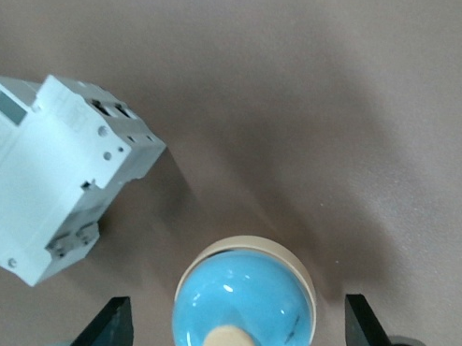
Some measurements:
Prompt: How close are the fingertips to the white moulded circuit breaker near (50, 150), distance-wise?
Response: 101 millimetres

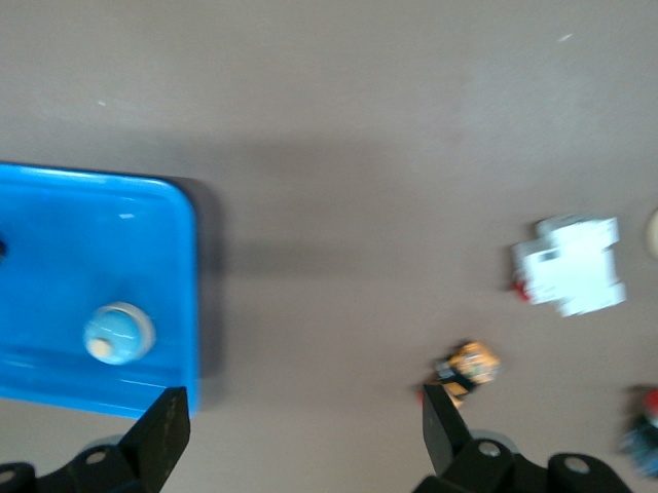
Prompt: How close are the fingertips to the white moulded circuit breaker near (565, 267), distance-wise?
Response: 261 millimetres

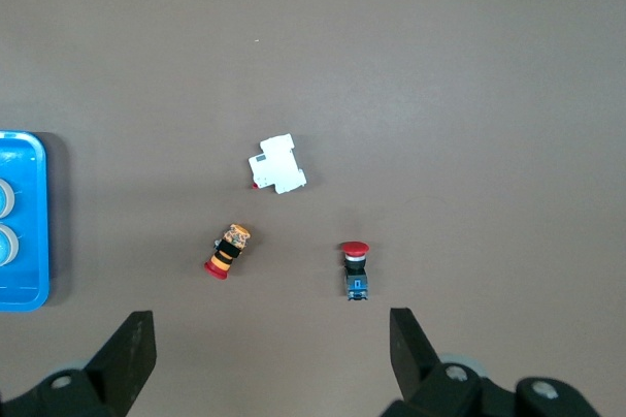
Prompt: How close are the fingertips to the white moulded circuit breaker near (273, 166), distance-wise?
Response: 396 millimetres

